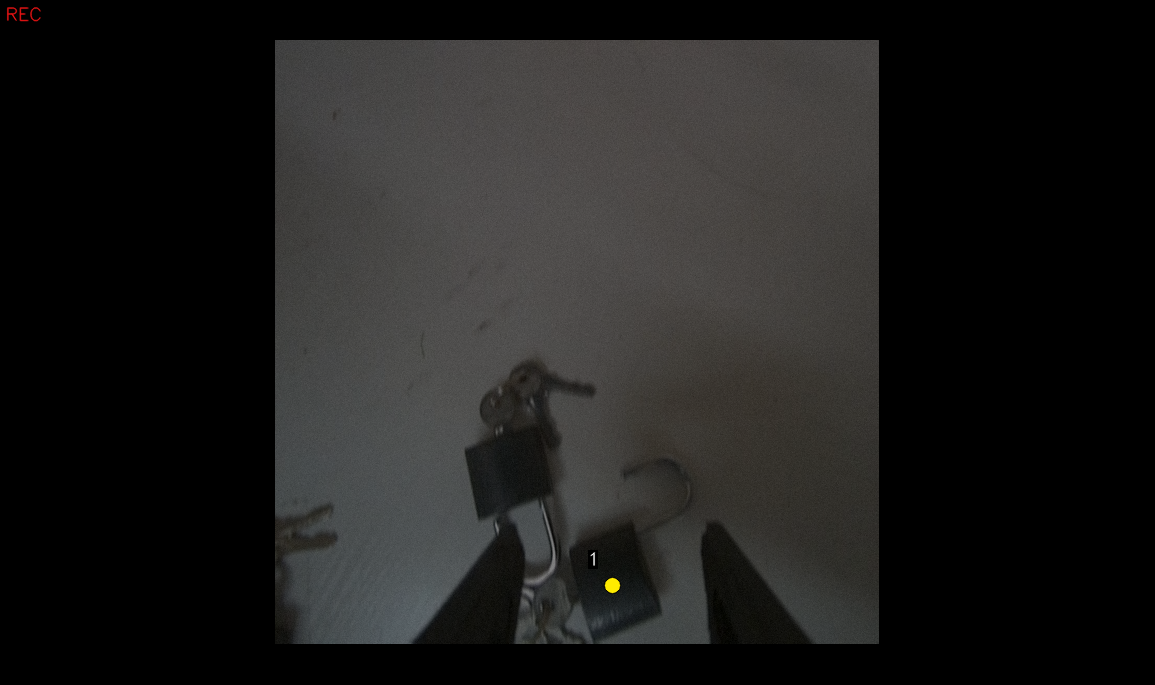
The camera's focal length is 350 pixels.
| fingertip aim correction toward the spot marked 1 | Right: 0.00 m / down: 0.05 m |
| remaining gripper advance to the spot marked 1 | 0.02 m |
